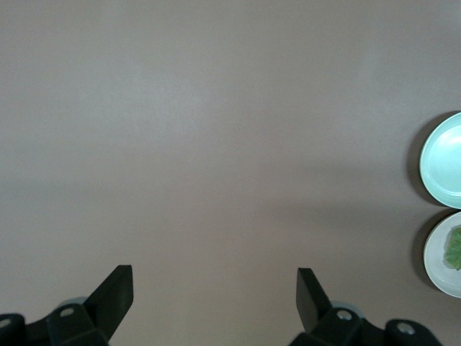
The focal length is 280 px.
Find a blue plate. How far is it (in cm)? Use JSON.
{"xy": [441, 154], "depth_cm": 56.1}
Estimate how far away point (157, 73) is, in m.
0.57
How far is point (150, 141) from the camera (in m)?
0.59
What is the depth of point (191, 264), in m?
0.63
